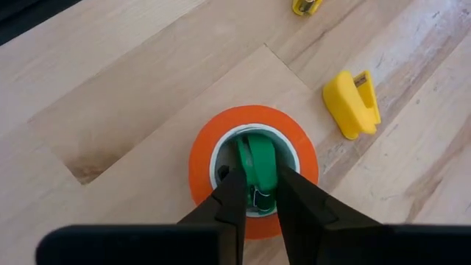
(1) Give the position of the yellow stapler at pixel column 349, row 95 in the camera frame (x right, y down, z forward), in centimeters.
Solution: (6.3, -2.2, 13.3)
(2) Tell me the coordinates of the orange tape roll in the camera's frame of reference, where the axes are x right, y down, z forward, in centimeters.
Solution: (0.8, -0.7, 11.2)
